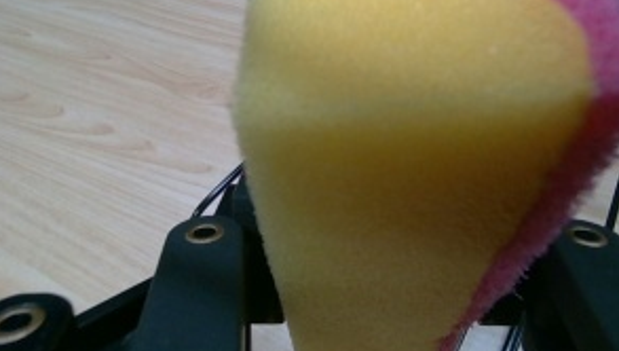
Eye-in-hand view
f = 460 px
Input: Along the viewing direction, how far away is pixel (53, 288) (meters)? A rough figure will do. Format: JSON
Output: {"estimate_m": 0.24}
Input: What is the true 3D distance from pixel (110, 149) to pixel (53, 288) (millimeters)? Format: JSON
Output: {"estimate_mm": 95}
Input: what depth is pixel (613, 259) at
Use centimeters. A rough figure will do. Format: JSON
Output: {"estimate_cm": 7}
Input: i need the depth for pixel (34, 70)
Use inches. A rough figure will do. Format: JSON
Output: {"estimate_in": 14}
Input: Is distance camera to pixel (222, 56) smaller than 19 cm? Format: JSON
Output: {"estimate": false}
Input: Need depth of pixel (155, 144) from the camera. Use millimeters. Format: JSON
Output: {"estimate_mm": 297}
